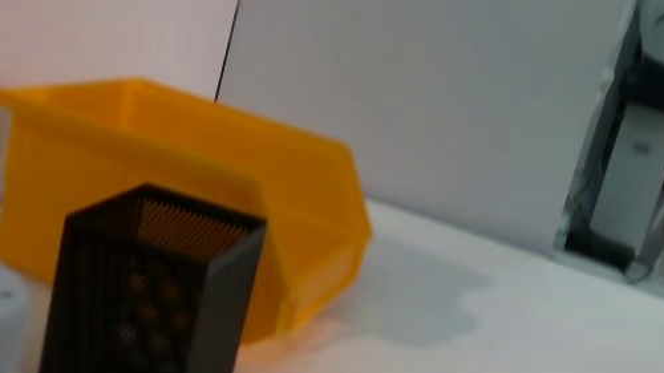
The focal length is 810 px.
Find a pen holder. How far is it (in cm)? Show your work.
Location: (157, 264)
Endpoints: (53, 287), (243, 320)
Size in the image = sqrt((243 - 53)**2 + (320 - 287)**2) = 193 px
Actual size ~ 9.3 cm
Distance from the camera = focal length * actual size / size in the image = 810 * 9.3 / 193 = 39.0 cm
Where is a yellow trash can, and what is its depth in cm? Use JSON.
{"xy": [89, 141], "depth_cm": 48.8}
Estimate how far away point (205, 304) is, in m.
0.36
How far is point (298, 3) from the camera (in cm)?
88.7
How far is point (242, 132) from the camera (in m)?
0.60
